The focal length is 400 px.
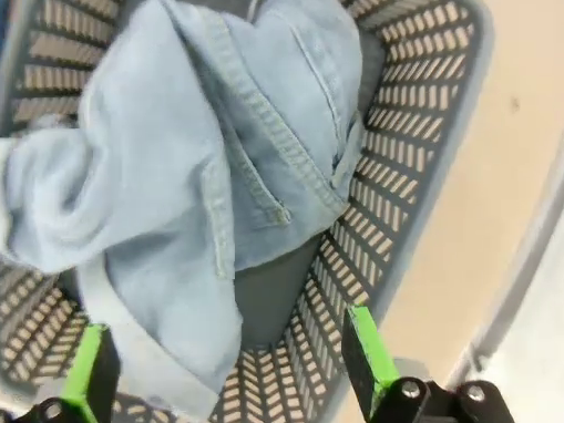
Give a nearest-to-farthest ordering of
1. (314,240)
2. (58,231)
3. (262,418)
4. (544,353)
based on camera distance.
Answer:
(58,231) → (262,418) → (314,240) → (544,353)

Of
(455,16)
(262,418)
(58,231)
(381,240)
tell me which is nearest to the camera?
(58,231)

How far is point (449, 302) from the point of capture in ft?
1.222

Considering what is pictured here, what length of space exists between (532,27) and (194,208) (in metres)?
0.336

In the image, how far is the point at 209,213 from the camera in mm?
201

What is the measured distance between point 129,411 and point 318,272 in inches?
7.29

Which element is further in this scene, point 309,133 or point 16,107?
point 309,133

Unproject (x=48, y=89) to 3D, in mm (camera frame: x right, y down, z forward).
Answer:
(-135, -71, 195)

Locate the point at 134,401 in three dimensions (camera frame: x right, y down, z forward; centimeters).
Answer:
(-11.1, 13.8, 25.8)

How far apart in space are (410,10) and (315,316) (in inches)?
9.15

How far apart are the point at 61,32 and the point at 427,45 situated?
0.222 m

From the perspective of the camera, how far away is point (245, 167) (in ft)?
0.844

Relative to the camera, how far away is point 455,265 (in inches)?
14.17

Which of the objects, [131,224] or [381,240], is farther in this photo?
[381,240]

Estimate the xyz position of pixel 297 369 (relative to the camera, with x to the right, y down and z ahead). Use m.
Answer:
(0.012, 0.129, 0.309)

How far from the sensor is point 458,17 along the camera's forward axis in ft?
0.613

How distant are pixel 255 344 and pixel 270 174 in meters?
0.180

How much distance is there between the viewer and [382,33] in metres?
0.275

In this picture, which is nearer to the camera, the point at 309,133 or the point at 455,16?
the point at 455,16

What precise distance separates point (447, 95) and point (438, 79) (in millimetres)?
18

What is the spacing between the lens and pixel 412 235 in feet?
0.676

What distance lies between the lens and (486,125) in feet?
1.044

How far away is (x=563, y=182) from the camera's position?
1.237 meters
